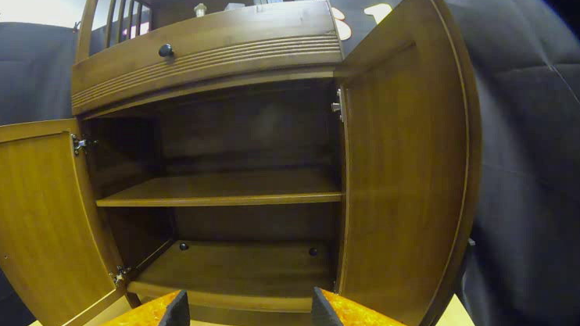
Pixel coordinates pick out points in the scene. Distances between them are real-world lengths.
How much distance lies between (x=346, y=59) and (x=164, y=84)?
0.294 meters

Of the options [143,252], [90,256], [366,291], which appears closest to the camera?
[366,291]

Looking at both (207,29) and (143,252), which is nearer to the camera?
(207,29)

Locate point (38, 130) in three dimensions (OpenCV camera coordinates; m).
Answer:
(-0.460, -0.091, 0.287)

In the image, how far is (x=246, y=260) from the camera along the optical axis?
2.171 feet

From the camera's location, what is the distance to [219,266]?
0.622 meters

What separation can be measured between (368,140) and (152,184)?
1.779ft

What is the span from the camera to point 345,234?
37.2 centimetres

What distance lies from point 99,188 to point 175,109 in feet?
1.237

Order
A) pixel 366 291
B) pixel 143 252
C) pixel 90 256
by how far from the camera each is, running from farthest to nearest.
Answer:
pixel 143 252 > pixel 90 256 > pixel 366 291

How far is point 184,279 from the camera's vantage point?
1.786 ft

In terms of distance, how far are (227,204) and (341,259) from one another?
0.228m

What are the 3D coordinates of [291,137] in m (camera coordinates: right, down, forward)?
(0.007, -0.086, 0.730)

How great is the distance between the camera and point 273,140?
28.89 inches

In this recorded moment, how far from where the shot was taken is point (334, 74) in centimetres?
36.9

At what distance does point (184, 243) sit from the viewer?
0.780 metres

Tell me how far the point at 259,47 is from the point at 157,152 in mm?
563

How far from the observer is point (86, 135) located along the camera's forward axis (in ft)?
1.399

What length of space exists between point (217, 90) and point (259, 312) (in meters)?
0.600

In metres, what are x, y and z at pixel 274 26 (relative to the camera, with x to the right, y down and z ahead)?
(-0.014, -0.255, 0.356)

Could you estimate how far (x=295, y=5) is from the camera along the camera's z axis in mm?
351

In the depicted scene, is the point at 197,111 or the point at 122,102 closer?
the point at 122,102

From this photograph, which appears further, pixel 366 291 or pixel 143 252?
pixel 143 252
